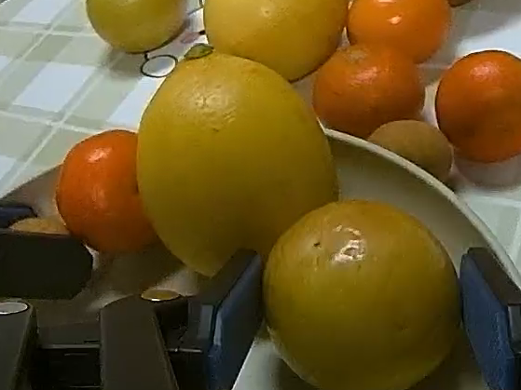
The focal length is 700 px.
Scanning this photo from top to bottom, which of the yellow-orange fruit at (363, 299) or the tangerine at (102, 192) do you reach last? the yellow-orange fruit
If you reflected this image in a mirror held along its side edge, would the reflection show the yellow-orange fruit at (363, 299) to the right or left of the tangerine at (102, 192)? left
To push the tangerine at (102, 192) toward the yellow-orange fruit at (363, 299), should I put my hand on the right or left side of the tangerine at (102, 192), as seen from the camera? left
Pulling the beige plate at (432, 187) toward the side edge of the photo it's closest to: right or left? right
